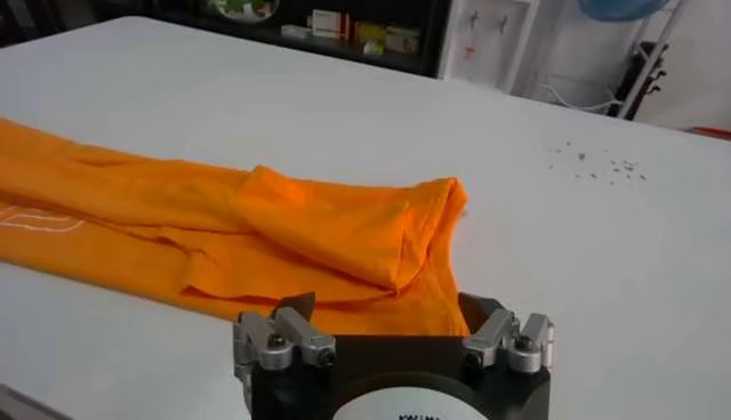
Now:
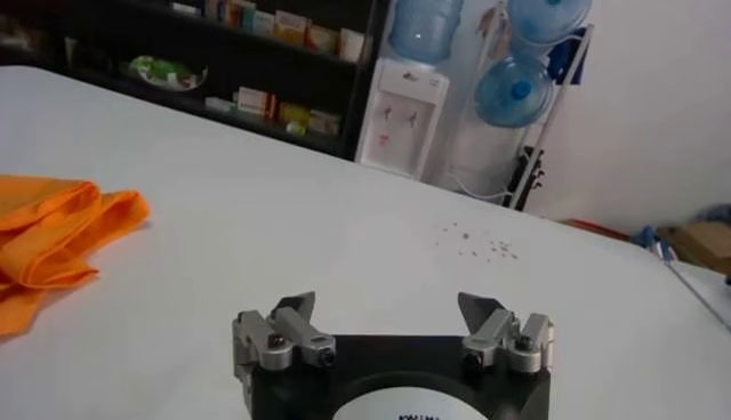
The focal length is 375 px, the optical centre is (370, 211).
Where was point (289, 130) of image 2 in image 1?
[366, 52]
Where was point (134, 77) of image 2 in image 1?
[213, 12]
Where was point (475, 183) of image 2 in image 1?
[575, 93]
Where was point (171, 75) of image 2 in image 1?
[247, 6]
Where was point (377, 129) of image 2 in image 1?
[461, 41]
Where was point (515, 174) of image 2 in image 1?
[626, 77]
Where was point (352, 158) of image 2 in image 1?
[434, 75]
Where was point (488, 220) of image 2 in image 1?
[606, 137]
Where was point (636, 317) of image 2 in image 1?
out of view
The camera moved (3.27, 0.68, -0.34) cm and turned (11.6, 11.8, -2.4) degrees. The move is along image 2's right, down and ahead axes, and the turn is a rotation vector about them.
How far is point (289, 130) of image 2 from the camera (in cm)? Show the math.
Match in image 1: (366, 52)
Lens distortion: small
Corrected for the turn = (366, 52) rotated by (-11.6, -11.8, 2.4) degrees = (295, 132)
Shift in x = 295 − 289 = 6 px, too small to triangulate
Depth by eye ≈ 175.8 cm
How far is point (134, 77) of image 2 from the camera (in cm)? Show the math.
Match in image 1: (213, 12)
Lens distortion: small
Corrected for the turn = (213, 12) rotated by (-11.6, -11.8, 2.4) degrees = (139, 78)
Shift in x = 139 − 134 = 5 px, too small to triangulate
Depth by eye ≈ 179.5 cm
